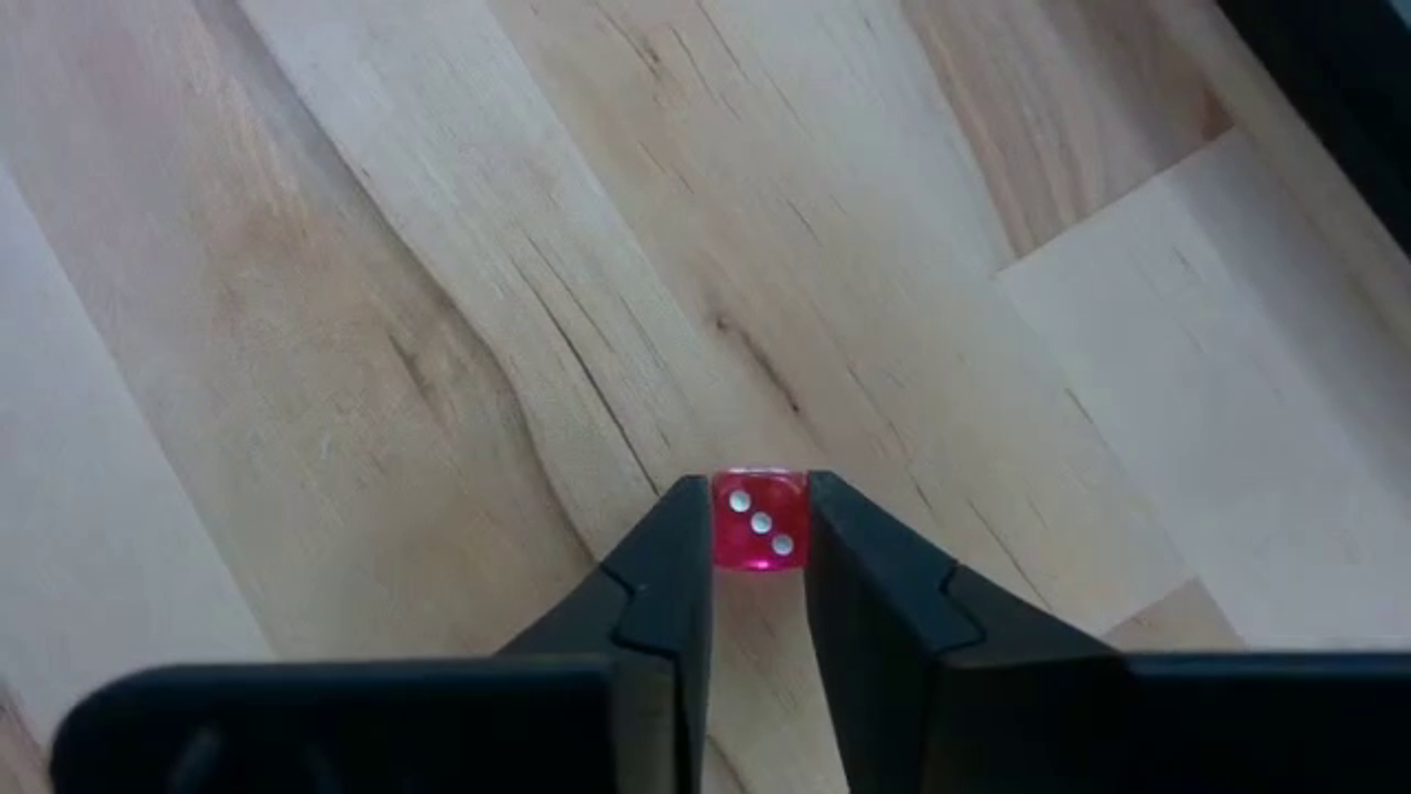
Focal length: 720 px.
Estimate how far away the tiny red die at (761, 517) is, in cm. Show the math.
Actual size ≈ 1.4 cm
Endpoints: (761, 470), (761, 570)
Apparent size = 570 - 470 = 100 px
Distance = focal length · actual size / apparent size = 720 · 1.4 / 100 = 10.1 cm
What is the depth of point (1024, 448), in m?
0.110
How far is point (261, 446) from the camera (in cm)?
12.1
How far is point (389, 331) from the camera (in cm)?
12.0
